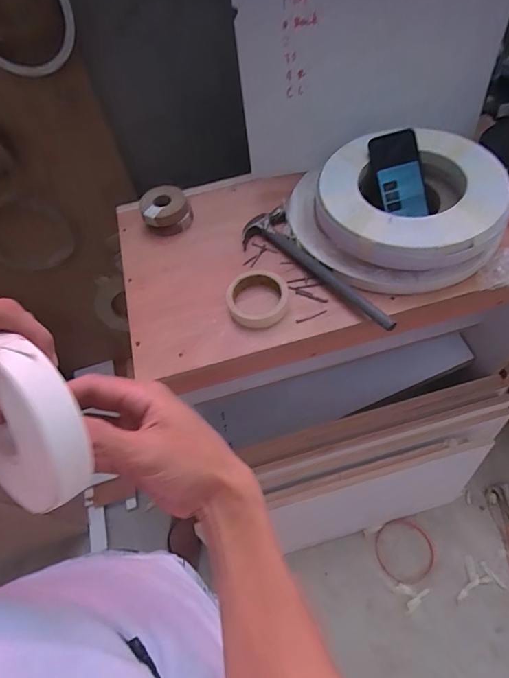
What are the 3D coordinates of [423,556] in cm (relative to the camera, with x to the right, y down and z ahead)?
(49.4, 63.7, 117.5)

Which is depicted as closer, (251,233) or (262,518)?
(262,518)

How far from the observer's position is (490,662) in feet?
3.451

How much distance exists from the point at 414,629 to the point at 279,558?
111.6cm

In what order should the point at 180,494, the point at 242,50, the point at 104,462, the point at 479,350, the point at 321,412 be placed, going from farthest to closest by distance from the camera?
the point at 321,412, the point at 479,350, the point at 242,50, the point at 104,462, the point at 180,494

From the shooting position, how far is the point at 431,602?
3.664ft

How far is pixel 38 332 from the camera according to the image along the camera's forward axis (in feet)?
0.817

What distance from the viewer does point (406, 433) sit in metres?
0.987

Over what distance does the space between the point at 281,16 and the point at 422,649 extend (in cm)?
143.6

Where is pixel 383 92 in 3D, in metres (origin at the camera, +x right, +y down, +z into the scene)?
(0.224, -0.427, 0.701)

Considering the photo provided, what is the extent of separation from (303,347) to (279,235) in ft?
0.668

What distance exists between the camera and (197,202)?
78.3 centimetres

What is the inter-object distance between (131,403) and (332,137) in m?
0.665

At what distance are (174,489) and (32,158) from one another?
0.967m

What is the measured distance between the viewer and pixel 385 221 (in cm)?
58.2

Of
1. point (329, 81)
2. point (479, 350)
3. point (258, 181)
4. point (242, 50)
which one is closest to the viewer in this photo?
point (242, 50)

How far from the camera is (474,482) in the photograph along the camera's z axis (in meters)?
1.272

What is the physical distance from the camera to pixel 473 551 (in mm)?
1188

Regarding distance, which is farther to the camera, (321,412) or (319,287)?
(321,412)

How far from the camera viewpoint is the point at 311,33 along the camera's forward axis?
2.021ft

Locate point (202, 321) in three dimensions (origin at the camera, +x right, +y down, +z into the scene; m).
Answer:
(-0.081, -0.027, 0.636)

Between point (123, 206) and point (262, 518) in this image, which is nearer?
point (262, 518)

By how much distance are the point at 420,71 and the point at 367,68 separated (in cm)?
9.0
